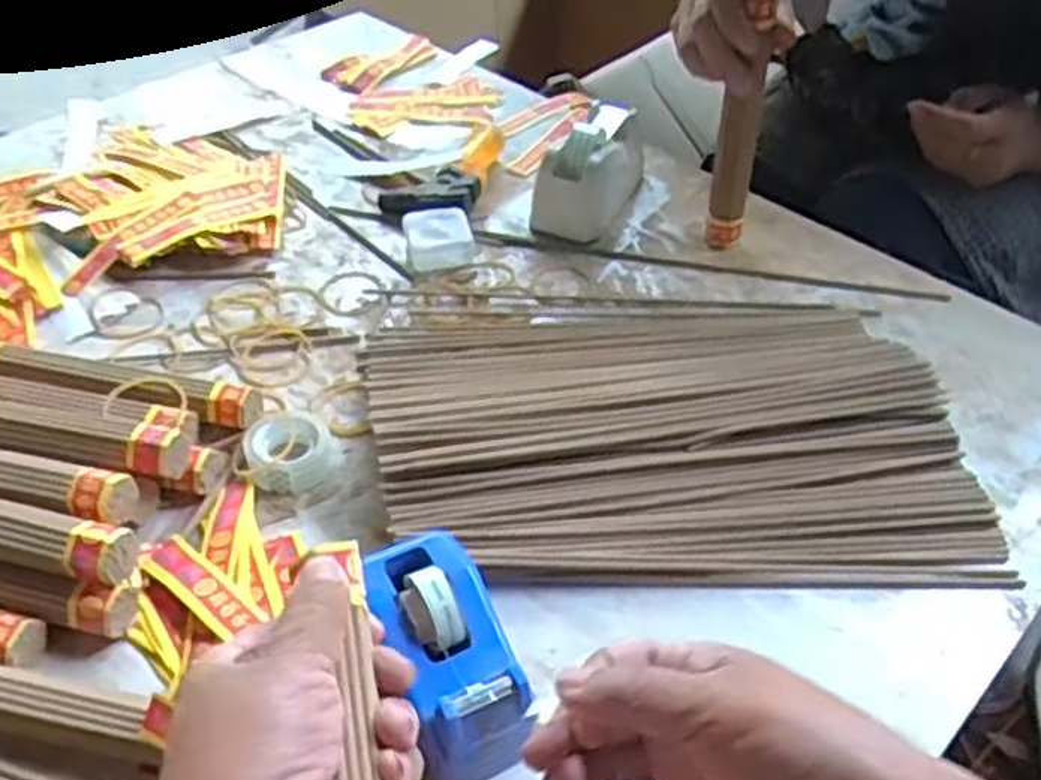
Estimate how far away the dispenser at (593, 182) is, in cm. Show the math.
Endpoints: (595, 105), (595, 242)
Actual span: about 10.3 cm
Span in pixels = 242 - 105 = 137 px
Focal length: about 970 px
Distance = focal length * actual span / span in pixels = 970 * 10.3 / 137 = 72.9 cm
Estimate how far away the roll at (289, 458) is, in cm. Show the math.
Endpoints: (242, 452), (337, 452)
Actual span: about 5.2 cm
Span in pixels = 337 - 242 = 95 px
Distance = focal length * actual span / span in pixels = 970 * 5.2 / 95 = 53.1 cm
